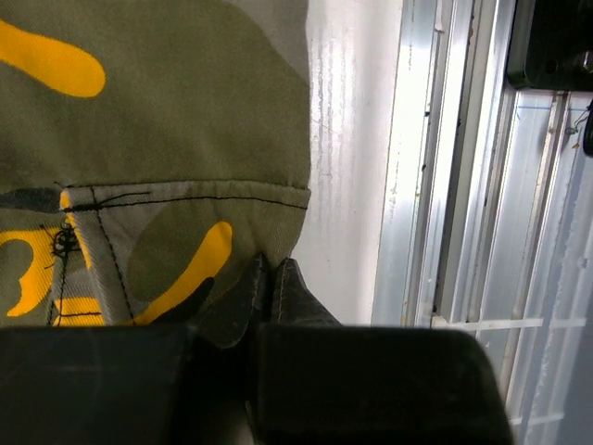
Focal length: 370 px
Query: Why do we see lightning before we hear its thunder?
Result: Light travels much faster through air than sound does.
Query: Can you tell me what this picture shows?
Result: A close-up of camouflage fabric with yellow patches and dark stitching, next to a pale surface and silvery metal rails, with dark gripper jaws at the bottom.
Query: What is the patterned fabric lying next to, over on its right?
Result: A pale surface with metal rails
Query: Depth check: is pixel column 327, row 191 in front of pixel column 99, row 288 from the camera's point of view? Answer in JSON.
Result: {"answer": false}
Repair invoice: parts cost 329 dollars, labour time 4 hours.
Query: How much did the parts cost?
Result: 329 dollars
